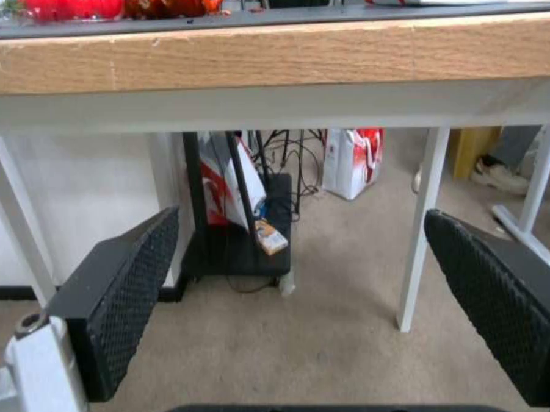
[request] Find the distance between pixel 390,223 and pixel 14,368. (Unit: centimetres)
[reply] 149.5 centimetres
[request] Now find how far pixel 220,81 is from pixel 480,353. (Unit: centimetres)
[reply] 110.5 centimetres
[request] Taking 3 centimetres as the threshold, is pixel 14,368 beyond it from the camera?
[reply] yes
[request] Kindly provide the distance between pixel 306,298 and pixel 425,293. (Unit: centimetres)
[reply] 45.0 centimetres
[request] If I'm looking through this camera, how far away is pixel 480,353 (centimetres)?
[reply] 93.5 centimetres
